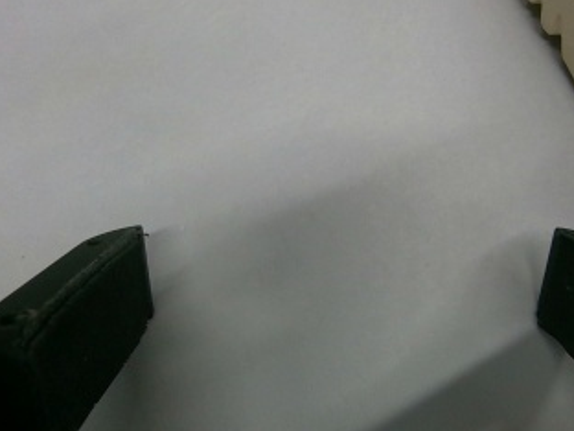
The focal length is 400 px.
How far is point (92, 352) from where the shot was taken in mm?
68

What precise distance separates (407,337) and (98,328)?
0.070m

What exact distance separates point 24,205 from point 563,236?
0.139m

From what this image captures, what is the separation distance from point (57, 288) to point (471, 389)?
8.0 centimetres

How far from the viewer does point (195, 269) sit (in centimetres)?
9.7

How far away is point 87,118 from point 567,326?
143mm

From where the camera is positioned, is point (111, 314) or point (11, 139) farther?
point (11, 139)

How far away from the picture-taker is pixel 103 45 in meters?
0.143

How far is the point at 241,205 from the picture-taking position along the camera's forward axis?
11.6 centimetres

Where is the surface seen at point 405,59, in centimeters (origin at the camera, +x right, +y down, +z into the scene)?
(4.1, -5.3, 13.4)

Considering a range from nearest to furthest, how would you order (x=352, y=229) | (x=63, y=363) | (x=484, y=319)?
(x=63, y=363) < (x=484, y=319) < (x=352, y=229)

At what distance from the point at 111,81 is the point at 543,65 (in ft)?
0.481

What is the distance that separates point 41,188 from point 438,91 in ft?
0.416

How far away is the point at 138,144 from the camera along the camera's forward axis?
12.6 centimetres

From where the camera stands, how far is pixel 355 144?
122 millimetres

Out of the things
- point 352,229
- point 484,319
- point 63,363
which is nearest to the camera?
point 63,363

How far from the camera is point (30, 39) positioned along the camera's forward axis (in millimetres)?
146

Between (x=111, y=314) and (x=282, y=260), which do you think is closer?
(x=111, y=314)

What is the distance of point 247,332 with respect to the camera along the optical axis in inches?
4.02

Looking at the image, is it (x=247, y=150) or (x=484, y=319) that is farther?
(x=247, y=150)

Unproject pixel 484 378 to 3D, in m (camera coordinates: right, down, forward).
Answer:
(0.042, 0.034, 0.082)

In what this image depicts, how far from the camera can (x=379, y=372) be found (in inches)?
3.80

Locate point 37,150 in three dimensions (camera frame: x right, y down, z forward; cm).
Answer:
(-7.7, -2.0, 12.7)
